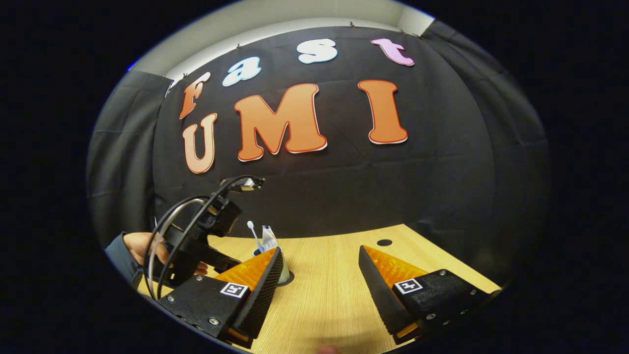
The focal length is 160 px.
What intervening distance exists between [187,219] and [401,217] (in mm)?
983

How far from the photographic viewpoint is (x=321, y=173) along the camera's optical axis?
21.06 inches

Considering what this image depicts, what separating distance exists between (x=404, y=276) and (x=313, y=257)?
0.397 m

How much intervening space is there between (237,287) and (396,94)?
2.214 feet

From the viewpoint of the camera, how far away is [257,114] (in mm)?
541

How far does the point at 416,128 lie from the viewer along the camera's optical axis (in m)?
0.451

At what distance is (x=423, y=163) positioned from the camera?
470mm

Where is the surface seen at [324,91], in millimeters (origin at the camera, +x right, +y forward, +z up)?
(29, 490, 376)

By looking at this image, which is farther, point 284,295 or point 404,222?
point 404,222

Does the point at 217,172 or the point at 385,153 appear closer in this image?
the point at 385,153

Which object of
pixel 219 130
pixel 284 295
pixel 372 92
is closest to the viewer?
pixel 284 295

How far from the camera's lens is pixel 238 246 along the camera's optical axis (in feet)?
1.769

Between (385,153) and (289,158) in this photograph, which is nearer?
(385,153)

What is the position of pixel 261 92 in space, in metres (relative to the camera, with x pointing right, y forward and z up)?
(-0.231, 0.534, 0.424)

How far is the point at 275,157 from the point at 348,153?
256mm

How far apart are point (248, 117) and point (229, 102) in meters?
0.182

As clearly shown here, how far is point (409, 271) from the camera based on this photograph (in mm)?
83

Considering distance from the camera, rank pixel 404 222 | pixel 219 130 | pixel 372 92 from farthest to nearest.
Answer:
pixel 219 130
pixel 404 222
pixel 372 92

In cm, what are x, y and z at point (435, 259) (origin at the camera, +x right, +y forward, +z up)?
(29.9, 26.2, -22.2)

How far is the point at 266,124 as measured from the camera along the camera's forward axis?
538 mm

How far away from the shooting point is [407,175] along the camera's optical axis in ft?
1.605

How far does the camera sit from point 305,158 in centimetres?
53.4

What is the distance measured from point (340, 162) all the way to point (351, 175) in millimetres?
61
